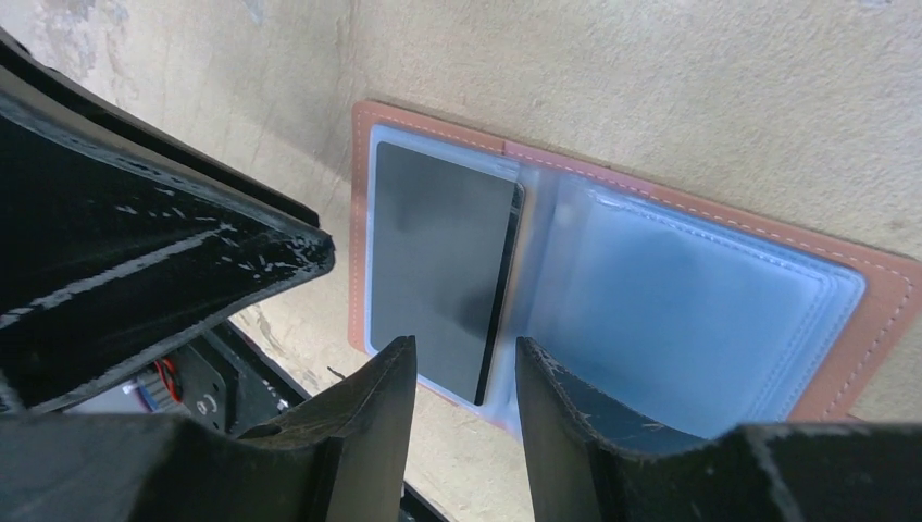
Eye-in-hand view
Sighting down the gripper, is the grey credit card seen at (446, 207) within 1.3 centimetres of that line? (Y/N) N
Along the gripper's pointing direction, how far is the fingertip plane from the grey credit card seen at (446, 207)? 0.035 metres
